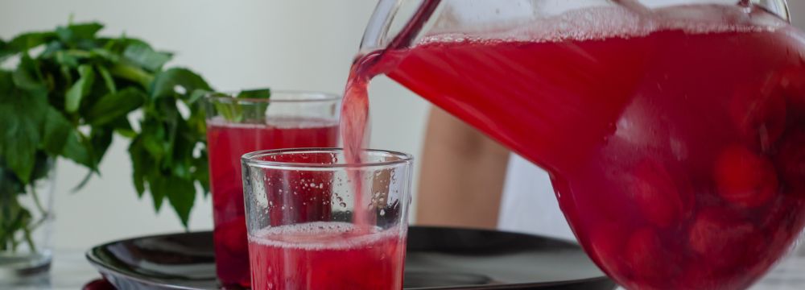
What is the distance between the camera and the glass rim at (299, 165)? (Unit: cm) Looks like 70.1 cm.
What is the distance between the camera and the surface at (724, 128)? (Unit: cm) Looks like 68.7 cm.
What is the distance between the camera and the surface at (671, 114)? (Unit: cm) Looks like 69.1 cm.
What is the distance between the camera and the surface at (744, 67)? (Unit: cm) Looks like 69.4 cm.
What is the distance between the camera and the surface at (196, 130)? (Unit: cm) Looks like 104.0 cm.
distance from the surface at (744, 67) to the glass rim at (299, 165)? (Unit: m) They're about 0.206 m apart.
